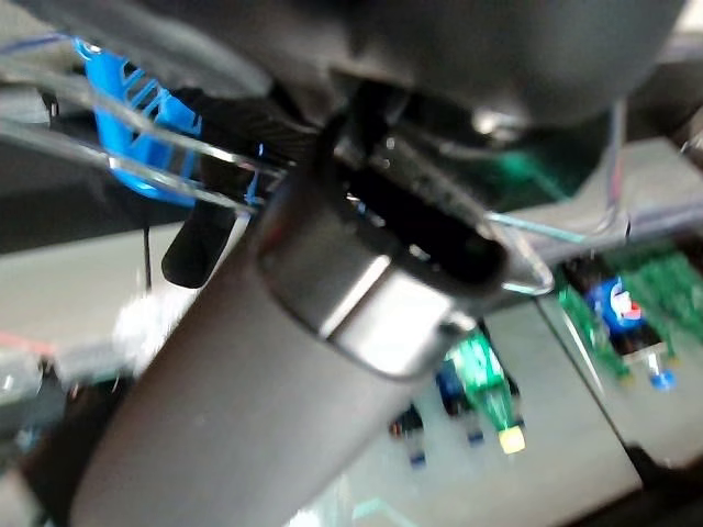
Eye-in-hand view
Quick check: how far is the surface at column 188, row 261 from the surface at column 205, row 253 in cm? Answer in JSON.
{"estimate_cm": 0.7}
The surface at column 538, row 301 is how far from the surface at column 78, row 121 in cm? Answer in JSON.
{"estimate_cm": 91.0}
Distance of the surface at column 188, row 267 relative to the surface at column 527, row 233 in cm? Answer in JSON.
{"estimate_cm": 47.3}
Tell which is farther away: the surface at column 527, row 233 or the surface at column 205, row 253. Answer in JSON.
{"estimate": "surface at column 527, row 233"}
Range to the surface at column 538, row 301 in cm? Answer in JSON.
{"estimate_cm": 73.4}
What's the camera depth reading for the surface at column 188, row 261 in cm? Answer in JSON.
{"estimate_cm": 12.5}
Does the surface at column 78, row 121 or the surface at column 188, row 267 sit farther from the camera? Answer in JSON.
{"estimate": "surface at column 78, row 121"}
